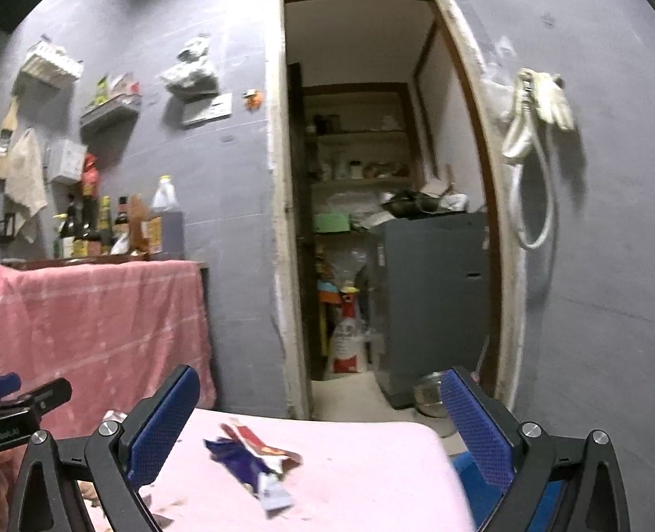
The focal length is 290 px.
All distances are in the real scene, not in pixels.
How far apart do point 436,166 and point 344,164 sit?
0.677 meters

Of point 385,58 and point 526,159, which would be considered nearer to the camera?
point 526,159

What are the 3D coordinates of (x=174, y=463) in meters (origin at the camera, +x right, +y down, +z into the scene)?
(-0.190, 0.244, 0.260)

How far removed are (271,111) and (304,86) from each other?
1.552 metres

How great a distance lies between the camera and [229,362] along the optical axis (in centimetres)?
80.9

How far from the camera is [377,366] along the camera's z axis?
1.485 m

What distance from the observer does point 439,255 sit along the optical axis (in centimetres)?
115.9

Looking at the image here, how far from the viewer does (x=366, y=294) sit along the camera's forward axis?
1.694 m

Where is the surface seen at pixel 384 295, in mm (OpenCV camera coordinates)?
(251, 127, 1244)

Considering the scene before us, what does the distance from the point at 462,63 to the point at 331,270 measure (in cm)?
150.8

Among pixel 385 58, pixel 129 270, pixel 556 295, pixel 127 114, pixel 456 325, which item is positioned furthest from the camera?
pixel 385 58

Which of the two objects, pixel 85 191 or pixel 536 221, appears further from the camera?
pixel 536 221

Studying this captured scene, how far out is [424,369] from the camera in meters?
1.166

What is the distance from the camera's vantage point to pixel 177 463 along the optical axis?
262mm

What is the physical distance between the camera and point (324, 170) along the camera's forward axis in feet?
6.804

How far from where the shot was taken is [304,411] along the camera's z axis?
85.1 cm

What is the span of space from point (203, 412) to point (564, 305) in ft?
3.153

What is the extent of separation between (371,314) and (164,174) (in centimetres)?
123.5

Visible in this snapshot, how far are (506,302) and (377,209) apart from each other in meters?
1.339

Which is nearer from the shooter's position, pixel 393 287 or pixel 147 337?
pixel 147 337

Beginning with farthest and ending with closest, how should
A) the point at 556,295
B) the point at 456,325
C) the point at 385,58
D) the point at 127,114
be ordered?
the point at 385,58 → the point at 456,325 → the point at 127,114 → the point at 556,295

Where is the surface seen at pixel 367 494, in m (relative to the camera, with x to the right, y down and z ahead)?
(0.044, 0.231, 0.224)

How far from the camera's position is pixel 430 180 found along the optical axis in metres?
1.920
